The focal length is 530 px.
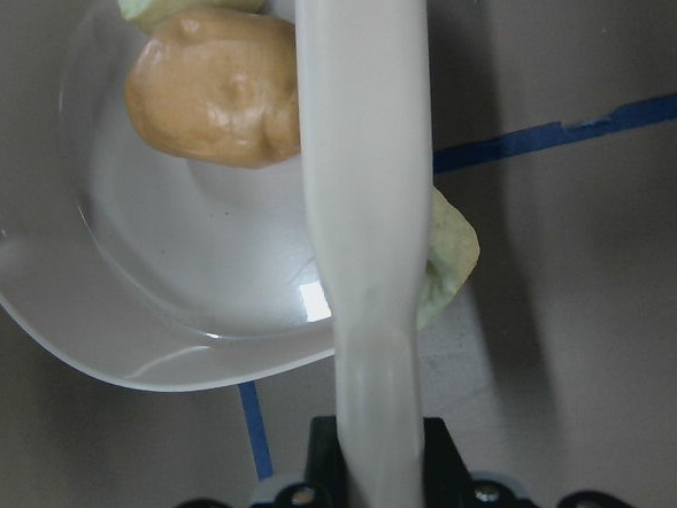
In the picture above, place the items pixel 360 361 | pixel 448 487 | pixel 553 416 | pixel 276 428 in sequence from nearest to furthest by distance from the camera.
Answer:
pixel 448 487, pixel 360 361, pixel 553 416, pixel 276 428

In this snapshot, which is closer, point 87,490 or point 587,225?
point 587,225

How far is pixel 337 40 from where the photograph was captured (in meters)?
0.156

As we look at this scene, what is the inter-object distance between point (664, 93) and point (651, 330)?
0.101 meters

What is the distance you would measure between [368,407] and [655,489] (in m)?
0.176

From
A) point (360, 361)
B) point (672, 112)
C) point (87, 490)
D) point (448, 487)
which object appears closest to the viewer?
point (448, 487)

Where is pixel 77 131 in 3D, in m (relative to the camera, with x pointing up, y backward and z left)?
(0.067, -0.292, 0.142)

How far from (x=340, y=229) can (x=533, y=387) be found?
15.1cm

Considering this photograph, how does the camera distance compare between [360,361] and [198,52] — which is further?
[198,52]

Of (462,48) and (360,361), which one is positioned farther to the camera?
(462,48)

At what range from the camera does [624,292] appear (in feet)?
0.772

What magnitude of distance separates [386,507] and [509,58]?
0.626 ft

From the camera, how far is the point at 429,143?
161 mm

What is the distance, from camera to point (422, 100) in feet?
0.522

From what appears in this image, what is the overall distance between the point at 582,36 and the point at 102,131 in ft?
0.794

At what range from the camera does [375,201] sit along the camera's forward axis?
154 mm

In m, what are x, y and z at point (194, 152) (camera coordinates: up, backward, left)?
(0.045, -0.237, 0.063)

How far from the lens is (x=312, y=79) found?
0.521 feet

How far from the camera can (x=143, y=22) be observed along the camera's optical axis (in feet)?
0.810

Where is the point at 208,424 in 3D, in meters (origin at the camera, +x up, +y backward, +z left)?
(-0.099, -0.309, 0.075)

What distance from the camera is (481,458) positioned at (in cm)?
26.3

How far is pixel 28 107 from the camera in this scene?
277 mm

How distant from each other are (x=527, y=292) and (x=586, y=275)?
27mm
